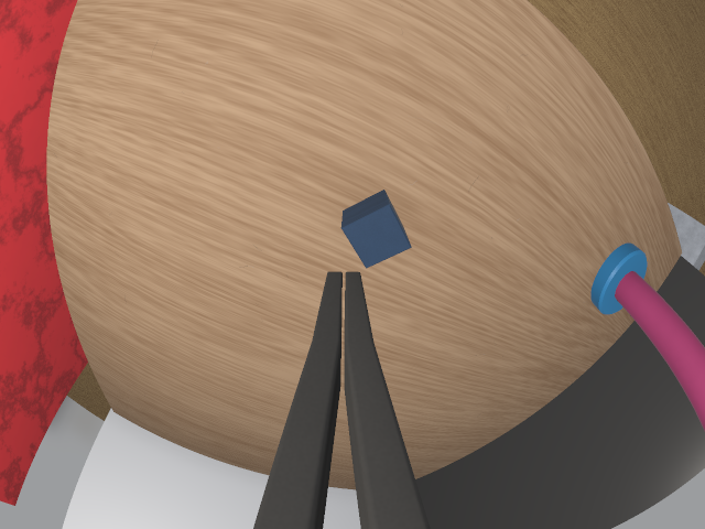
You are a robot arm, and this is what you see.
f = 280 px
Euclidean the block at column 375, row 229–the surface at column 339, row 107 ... 8.1cm
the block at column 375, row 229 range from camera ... 16.3cm
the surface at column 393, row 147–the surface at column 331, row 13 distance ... 9.9cm
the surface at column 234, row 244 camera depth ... 20.4cm
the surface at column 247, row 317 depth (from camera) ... 24.5cm
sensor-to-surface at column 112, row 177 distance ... 16.8cm
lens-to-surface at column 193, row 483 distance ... 43.8cm
